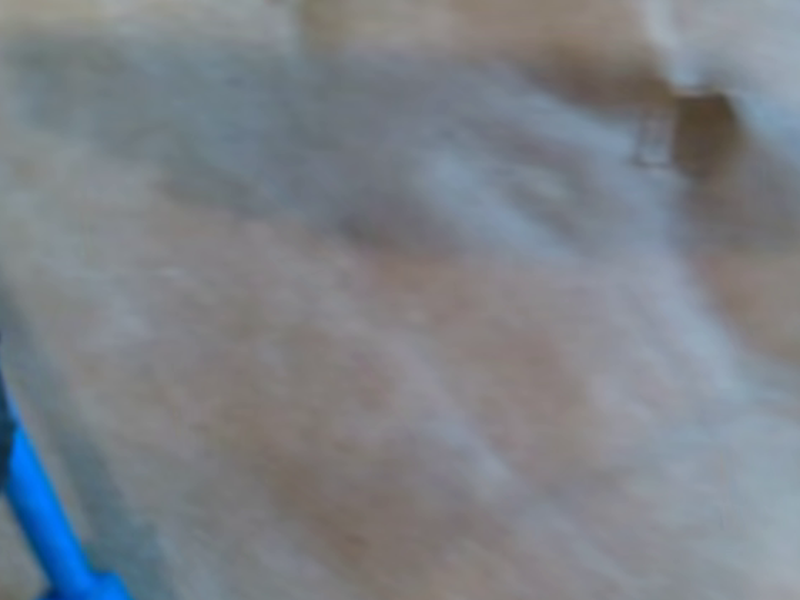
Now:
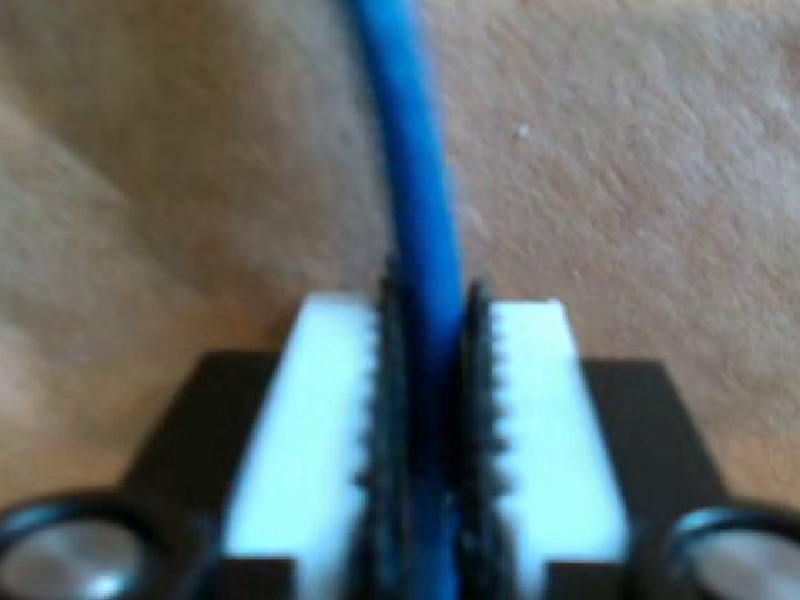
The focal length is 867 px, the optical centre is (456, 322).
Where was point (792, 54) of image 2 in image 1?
[352, 237]
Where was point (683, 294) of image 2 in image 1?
[291, 381]
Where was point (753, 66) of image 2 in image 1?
[327, 242]
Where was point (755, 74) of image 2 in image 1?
[328, 248]
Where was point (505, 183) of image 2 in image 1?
[165, 305]
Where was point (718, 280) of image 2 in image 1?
[313, 373]
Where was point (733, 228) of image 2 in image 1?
[321, 341]
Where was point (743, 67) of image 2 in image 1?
[320, 243]
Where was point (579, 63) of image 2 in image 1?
[211, 235]
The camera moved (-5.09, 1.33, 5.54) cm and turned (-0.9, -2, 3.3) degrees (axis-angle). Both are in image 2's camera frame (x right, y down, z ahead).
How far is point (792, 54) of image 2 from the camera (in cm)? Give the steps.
Match in image 1: (352, 237)
Lens distortion: small
Without the rotation = (352, 237) rotated by (0.9, 2, -3.3) degrees = (377, 229)
Parallax in x = 377 - 792 = -415 px
Pixels from centre = 377 - 456 = -79 px
Depth = (focal length · move right - pixels from centre · move ahead) / parallax = (867 · (-5.09) - (-79) · 5.54) / (-415) = (-4413.03 - (-437.66)) / (-415) = -3975.37 / (-415) = 9.6 cm
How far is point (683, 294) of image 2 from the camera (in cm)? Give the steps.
Match in image 1: (291, 381)
Lens distortion: small
Without the rotation = (291, 381) rotated by (0.9, 2, -3.3) degrees = (326, 375)
Parallax in x = 326 - 683 = -357 px
Pixels from centre = 326 - 456 = -130 px
Depth = (focal length · move right - pixels from centre · move ahead) / parallax = (867 · (-5.09) - (-130) · 5.54) / (-357) = (-4413.03 - (-720.2)) / (-357) = -3692.83 / (-357) = 10.3 cm
